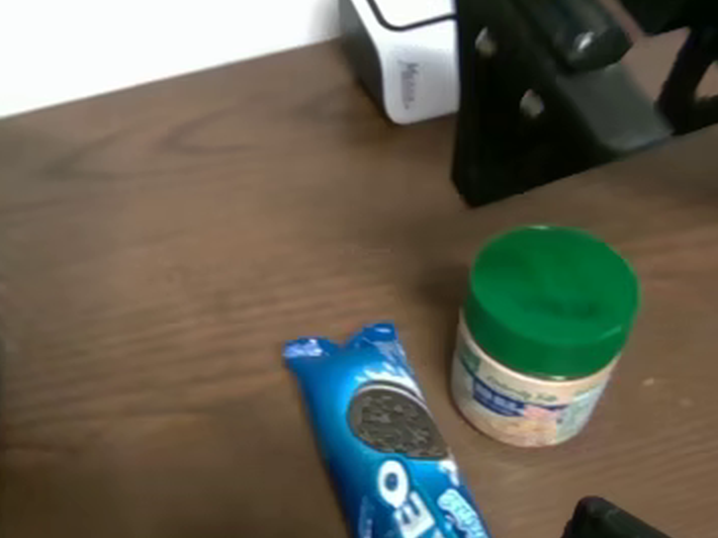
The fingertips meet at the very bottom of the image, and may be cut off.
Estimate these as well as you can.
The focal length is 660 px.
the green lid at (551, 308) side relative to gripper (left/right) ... Right.
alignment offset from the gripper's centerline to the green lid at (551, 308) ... Right by 110 mm, down by 43 mm.
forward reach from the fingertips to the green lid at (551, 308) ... 158 mm.
